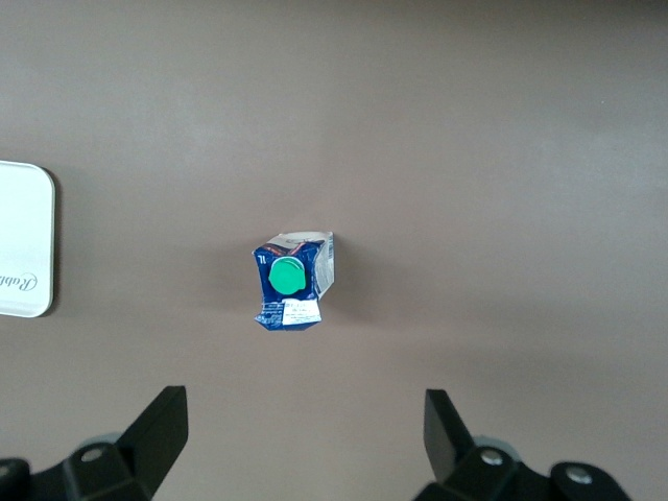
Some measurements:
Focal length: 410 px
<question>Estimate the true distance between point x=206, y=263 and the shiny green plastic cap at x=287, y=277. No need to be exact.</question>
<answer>About 250mm apart.</answer>
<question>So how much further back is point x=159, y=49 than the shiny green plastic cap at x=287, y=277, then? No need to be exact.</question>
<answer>Depth difference is 168mm.</answer>
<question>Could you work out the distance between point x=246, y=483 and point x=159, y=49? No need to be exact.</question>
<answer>Close to 638mm.</answer>
